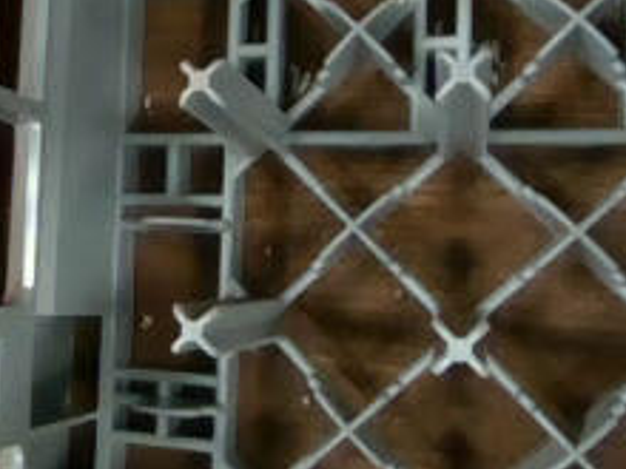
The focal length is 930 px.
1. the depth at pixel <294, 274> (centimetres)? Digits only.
28.0
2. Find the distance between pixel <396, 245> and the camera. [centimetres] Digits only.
27.6
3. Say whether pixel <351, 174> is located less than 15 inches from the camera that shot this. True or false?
true
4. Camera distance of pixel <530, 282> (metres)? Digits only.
0.271
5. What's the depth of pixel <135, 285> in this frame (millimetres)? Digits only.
285
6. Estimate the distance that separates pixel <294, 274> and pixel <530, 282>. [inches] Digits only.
2.5
